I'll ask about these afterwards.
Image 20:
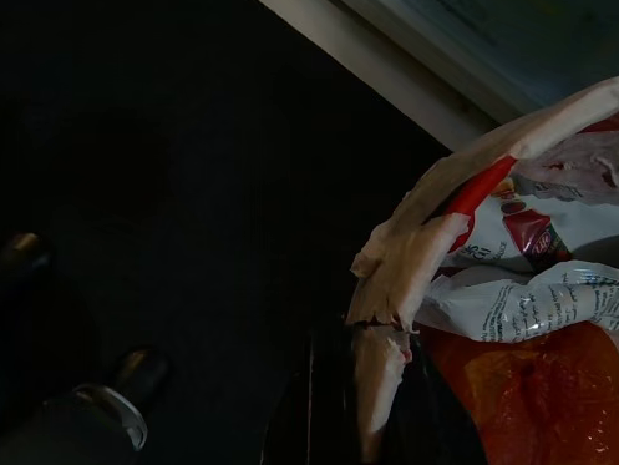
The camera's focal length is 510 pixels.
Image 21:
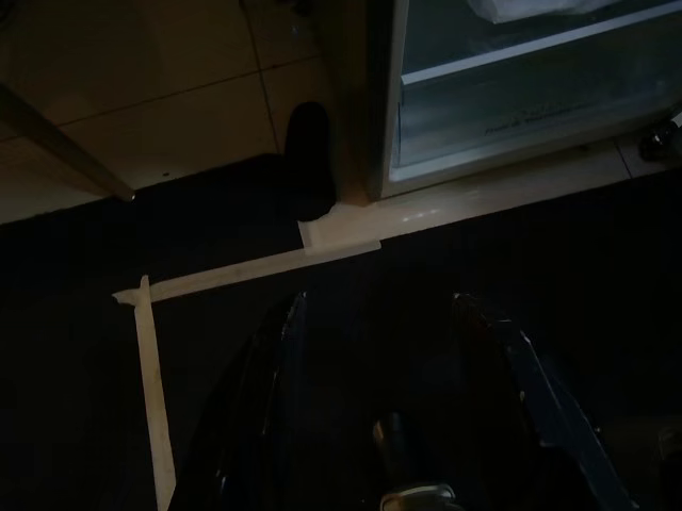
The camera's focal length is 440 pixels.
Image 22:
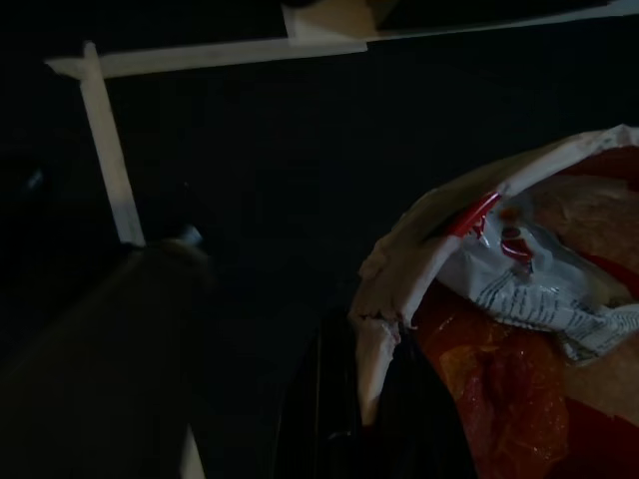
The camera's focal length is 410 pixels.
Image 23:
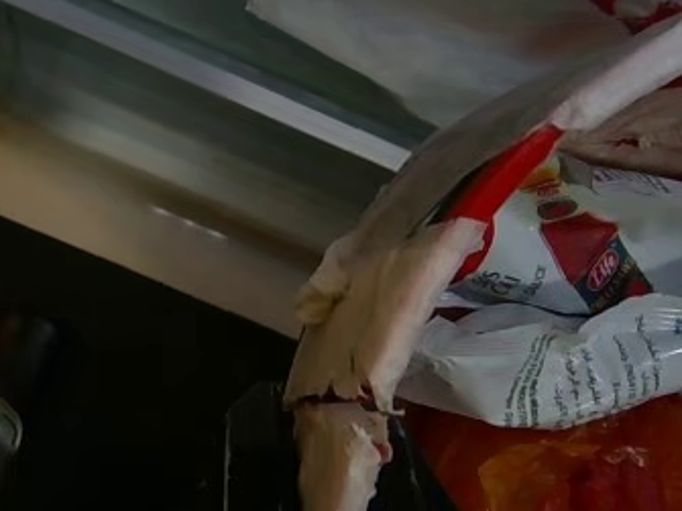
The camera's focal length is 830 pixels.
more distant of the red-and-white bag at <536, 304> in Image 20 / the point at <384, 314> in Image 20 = The red-and-white bag at <536, 304> in Image 20.
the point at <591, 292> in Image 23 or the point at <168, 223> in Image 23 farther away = The point at <168, 223> in Image 23.
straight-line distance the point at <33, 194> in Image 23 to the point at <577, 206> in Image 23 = 0.613 m.
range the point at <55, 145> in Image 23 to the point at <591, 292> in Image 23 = 0.615 m.
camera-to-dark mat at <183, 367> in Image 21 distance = 0.766 m.
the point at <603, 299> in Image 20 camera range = 0.128 m.
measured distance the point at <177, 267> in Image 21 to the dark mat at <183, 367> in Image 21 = 0.183 m.
